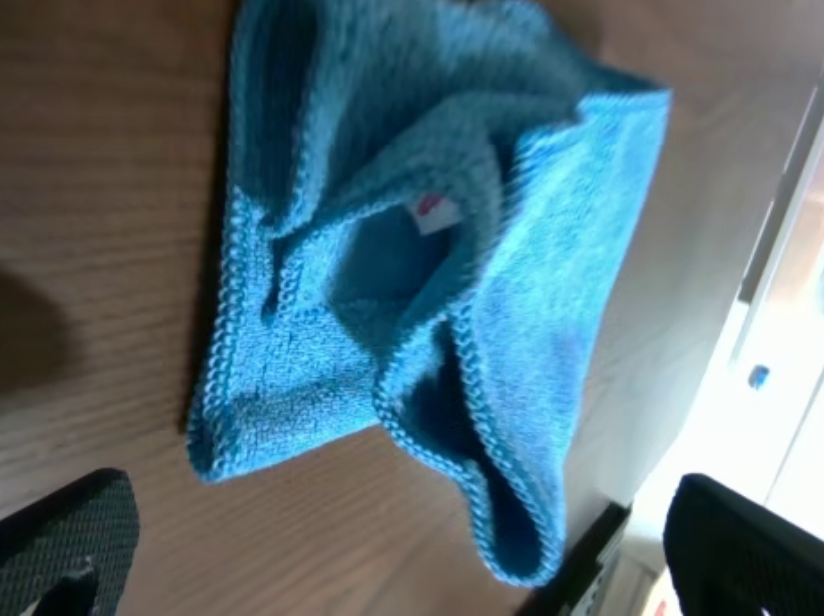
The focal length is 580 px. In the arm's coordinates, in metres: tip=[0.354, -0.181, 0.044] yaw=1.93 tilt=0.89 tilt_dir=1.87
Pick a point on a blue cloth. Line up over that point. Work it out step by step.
Blue cloth: pixel (417, 91)
Spot straight below the gripper: (221, 389)
Error right in the picture ≈ 0.044 m
Error up in the picture ≈ 0.055 m
Picture right, in the arm's axes = (cos(yaw), sin(yaw)) = (cos(1.93), sin(1.93)) = (-0.352, 0.936)
Picture up, in the arm's axes = (-sin(yaw), cos(yaw)) = (-0.936, -0.352)
Move = error right × picture right + error up × picture up = 0.044 × (-0.352, 0.936) + 0.055 × (-0.936, -0.352) = (-0.067, 0.022) m
Target = tip + move = (0.354, -0.181) + (-0.067, 0.022) = (0.287, -0.159) m
Distance to move = √((-0.067)² + 0.022²) = 0.071 m
Already lined up (within 0.02 m)? 0.071 ≥ 0.02, so no
